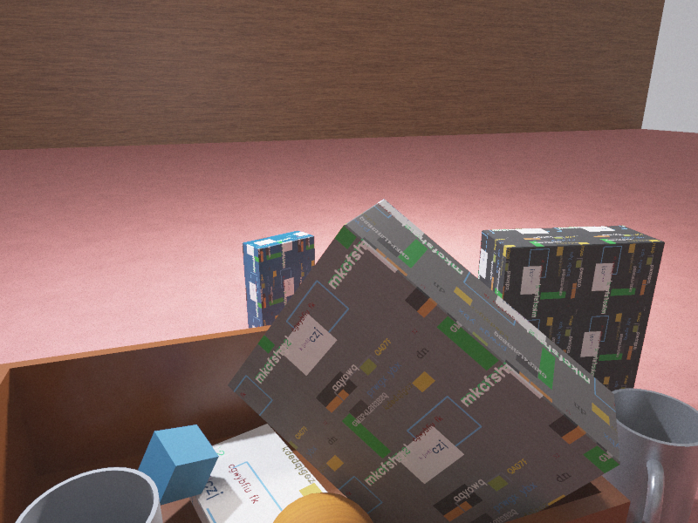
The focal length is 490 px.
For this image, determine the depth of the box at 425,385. 290 millimetres
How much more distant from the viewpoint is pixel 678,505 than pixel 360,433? 53 millimetres
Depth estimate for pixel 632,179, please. 2102 millimetres
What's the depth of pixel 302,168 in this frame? 2400 millimetres
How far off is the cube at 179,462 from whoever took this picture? 388 millimetres
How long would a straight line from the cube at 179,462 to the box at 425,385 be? 220 millimetres
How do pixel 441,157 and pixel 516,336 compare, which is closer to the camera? pixel 516,336
